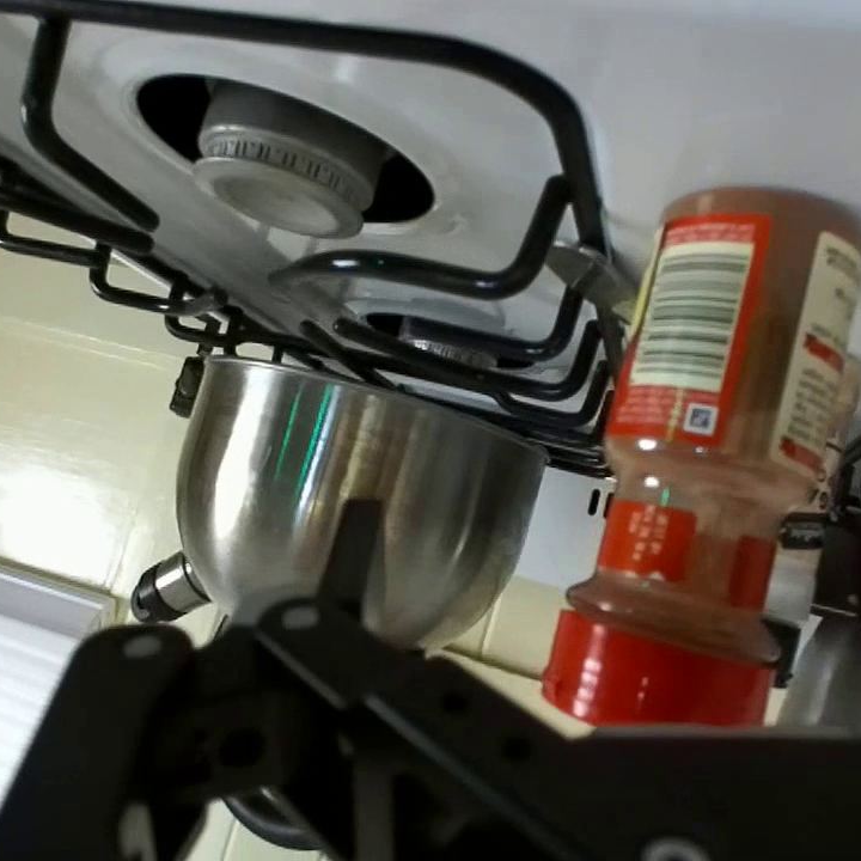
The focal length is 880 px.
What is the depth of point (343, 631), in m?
0.11
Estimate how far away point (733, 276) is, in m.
0.18
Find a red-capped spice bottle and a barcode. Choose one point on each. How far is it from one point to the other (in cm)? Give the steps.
Red-capped spice bottle: at (749, 291), depth ≈ 17.5 cm
Barcode: at (701, 267), depth ≈ 18.0 cm
Difference across the image ≈ 1.0 cm
Depth difference = 18.0 - 17.5 = 0.5 cm
Straight-line distance = sqrt(difference across the image^2 + depth difference^2) = sqrt(1.0^2 + 0.5^2) = 1.1 cm
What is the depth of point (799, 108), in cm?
14.9
